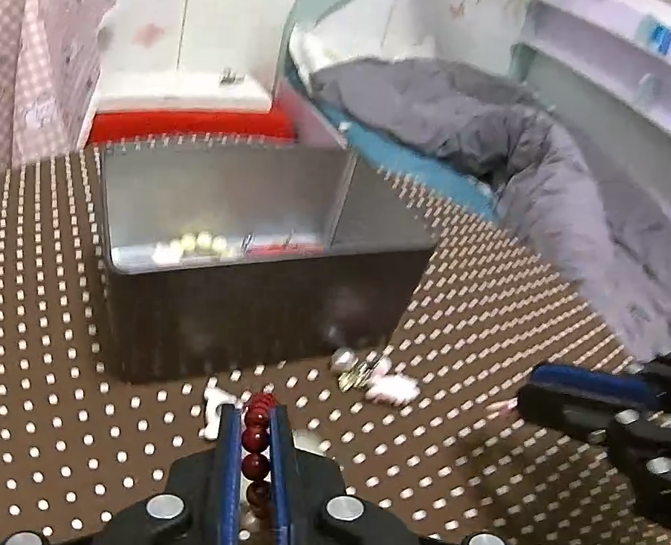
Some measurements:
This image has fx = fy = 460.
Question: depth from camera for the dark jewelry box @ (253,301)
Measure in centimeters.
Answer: 18.0

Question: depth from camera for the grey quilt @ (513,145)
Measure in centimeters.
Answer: 109.4

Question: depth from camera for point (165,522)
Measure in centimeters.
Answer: 6.8

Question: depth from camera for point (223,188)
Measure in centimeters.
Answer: 24.6

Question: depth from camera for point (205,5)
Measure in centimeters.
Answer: 137.5

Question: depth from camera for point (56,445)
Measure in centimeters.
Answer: 15.0

